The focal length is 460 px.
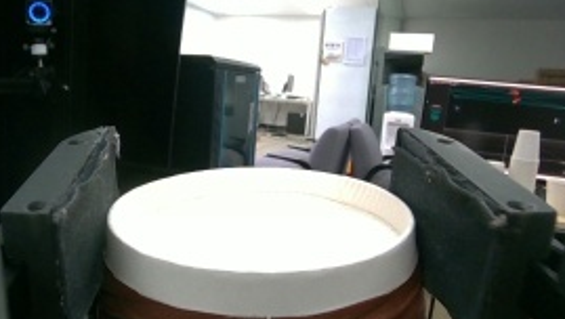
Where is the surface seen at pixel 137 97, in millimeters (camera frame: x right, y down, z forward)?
(-429, -183, 1299)

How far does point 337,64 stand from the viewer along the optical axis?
15.796ft

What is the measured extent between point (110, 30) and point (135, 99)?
218 mm

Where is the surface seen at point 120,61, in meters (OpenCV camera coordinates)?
(-0.477, -0.288, 1.284)

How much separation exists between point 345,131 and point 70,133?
2.558 m

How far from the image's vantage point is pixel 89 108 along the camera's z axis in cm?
132.6

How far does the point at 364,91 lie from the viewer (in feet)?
15.768

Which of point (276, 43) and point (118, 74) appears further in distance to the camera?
point (276, 43)

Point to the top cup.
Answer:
(261,250)

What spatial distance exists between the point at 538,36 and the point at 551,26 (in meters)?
0.171

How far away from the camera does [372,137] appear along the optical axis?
3710mm

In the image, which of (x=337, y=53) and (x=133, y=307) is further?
(x=337, y=53)

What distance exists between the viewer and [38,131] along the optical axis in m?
1.283

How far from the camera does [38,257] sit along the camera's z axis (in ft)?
0.215

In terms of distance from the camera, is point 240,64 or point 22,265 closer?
point 22,265

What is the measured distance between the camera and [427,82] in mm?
1837

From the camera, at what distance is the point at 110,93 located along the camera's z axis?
1.306 metres

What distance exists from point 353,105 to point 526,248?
15.882 ft
